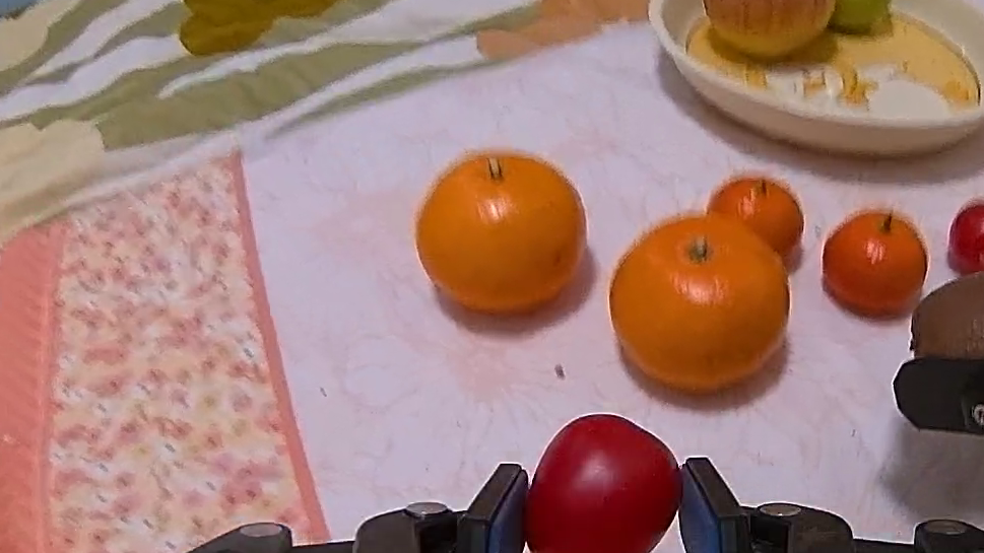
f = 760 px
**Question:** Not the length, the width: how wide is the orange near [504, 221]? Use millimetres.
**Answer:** 59 mm

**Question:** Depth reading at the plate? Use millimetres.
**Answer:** 368 mm

